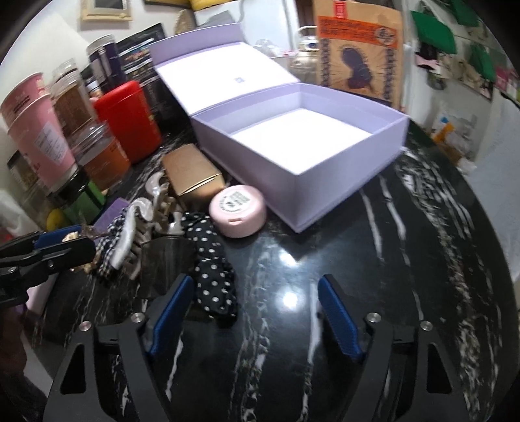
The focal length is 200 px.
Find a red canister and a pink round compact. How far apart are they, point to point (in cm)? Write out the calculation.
Red canister: at (123, 107), depth: about 23.4 cm
Pink round compact: at (237, 210), depth: about 16.1 cm
Offset across the image: about 26.8 cm
Depth offset = 23.4 - 16.1 = 7.3 cm
Straight-line distance = sqrt(offset across the image^2 + depth offset^2) = sqrt(26.8^2 + 7.3^2) = 27.8 cm
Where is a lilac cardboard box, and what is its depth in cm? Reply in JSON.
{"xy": [307, 145], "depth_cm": 24.2}
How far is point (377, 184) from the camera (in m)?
0.184
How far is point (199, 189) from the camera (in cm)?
17.1
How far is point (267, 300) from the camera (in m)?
0.131
